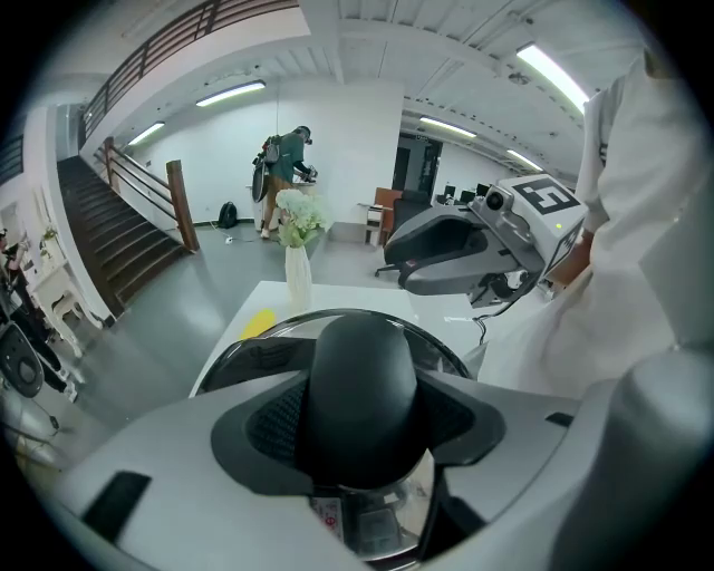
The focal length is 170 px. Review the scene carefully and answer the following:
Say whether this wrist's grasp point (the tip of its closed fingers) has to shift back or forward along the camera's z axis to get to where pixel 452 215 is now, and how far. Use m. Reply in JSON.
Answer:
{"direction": "forward", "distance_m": 0.043}

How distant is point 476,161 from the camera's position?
12.398 ft

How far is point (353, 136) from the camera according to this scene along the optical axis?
215.2 cm

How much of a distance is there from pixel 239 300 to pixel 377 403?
1664 mm

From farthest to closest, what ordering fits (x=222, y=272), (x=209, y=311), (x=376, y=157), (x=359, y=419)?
(x=376, y=157) → (x=222, y=272) → (x=209, y=311) → (x=359, y=419)

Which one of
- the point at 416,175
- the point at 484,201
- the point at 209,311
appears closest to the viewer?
the point at 484,201

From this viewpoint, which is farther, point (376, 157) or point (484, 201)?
point (376, 157)

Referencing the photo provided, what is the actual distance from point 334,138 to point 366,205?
1238mm

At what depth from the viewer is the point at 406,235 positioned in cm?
14.6

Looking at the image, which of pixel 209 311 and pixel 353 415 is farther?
pixel 209 311

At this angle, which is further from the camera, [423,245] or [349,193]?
[349,193]

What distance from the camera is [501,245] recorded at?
0.418ft

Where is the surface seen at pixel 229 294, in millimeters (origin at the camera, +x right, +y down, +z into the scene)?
(-1229, 71, 1354)

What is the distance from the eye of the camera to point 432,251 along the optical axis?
164mm

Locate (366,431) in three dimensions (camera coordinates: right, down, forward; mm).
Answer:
(3, 72, 69)

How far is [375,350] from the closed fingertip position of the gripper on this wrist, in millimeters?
17

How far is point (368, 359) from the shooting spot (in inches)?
3.80

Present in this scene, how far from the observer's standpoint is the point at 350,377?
0.089 metres

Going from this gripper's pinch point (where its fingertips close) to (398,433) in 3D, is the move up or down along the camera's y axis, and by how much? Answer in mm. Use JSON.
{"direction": "down", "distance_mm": 23}

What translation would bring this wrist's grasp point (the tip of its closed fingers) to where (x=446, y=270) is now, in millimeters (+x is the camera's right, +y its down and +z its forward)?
(58, -66, 10)

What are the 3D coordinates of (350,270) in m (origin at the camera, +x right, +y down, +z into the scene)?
(-0.120, -0.221, 2.177)

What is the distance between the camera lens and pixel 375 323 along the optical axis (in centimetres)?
11.4

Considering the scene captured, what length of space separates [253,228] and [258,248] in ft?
2.924

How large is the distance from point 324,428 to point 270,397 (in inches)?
1.27

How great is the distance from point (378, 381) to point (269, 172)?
2455 mm

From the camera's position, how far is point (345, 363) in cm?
9.5

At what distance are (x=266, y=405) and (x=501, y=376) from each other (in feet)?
2.007
